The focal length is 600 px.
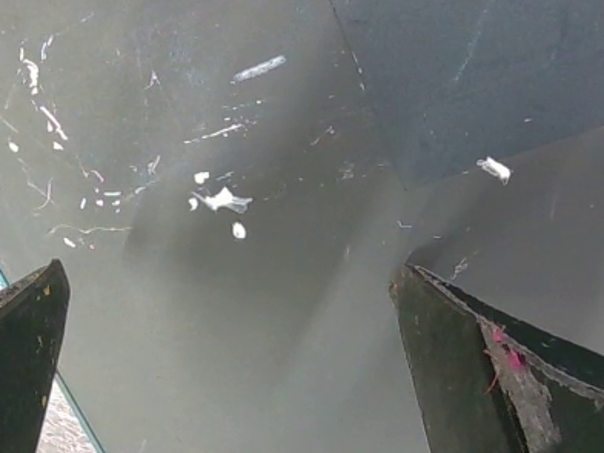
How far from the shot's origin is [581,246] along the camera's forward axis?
0.152 metres

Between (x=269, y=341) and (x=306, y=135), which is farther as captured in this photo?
(x=269, y=341)

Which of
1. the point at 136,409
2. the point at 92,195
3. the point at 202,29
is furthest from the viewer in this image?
the point at 136,409

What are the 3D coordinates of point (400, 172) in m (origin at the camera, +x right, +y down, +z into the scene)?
(0.024, -0.013, 0.151)

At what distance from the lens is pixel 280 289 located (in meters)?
0.168

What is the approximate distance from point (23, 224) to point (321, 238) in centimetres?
8.8

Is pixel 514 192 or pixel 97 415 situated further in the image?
pixel 97 415

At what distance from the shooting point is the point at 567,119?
0.142m

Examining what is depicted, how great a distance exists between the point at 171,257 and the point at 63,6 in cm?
7.3

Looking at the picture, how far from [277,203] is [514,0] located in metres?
0.072

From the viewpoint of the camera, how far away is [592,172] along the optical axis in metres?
0.146

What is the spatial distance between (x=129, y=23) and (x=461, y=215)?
9.5 centimetres

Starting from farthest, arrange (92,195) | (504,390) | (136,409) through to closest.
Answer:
1. (136,409)
2. (92,195)
3. (504,390)

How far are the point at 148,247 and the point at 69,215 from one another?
0.082 feet

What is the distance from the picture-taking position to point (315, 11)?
0.138 m

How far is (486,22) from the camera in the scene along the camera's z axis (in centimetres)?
13.6

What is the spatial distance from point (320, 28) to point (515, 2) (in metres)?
0.043

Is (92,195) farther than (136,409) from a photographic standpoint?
No

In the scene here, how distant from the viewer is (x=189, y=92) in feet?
0.489

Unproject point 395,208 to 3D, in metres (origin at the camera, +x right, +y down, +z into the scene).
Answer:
(0.023, -0.005, 0.155)

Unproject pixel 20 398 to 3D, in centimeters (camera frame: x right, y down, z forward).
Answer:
(-5.5, 3.4, 11.4)

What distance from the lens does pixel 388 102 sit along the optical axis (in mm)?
145

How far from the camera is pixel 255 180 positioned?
0.512 feet
